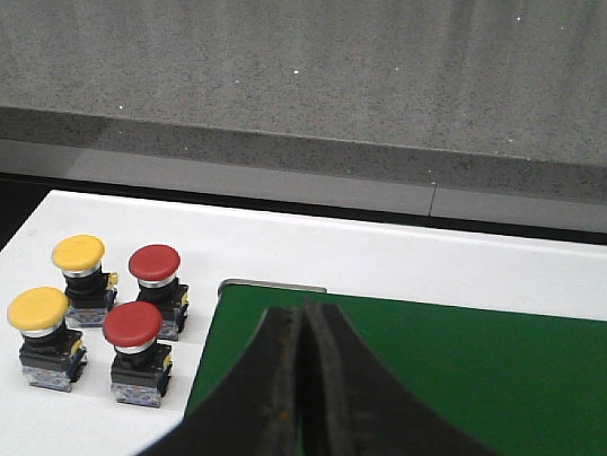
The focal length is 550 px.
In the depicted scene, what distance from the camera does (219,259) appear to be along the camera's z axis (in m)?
0.532

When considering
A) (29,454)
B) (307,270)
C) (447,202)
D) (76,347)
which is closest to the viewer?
(29,454)

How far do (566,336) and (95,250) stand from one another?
1.136 ft

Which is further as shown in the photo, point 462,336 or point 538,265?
point 538,265

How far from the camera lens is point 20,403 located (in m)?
0.401

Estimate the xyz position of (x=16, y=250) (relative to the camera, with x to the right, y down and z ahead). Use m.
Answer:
(-0.274, 0.021, 0.530)

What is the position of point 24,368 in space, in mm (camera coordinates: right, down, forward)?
(-200, 100, 400)

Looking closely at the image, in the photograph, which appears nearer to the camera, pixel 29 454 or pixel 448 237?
pixel 29 454

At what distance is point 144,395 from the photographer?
0.395 metres

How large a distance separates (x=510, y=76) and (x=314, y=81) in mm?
240

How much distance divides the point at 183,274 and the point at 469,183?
0.291 metres

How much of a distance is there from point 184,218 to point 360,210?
187 mm

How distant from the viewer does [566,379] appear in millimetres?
356

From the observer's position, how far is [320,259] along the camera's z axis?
1.769 feet

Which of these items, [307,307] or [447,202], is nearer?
[307,307]

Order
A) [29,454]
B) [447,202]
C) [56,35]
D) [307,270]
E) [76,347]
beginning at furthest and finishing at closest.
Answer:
1. [56,35]
2. [447,202]
3. [307,270]
4. [76,347]
5. [29,454]

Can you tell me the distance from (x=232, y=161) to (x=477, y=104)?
0.274 metres

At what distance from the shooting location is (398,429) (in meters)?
0.069

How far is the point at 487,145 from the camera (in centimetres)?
53.4

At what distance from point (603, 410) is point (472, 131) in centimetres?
29.8

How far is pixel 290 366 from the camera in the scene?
8.9 cm

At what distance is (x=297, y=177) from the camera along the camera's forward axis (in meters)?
0.571

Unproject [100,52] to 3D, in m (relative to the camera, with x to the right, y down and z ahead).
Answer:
(-0.247, -0.214, 0.671)
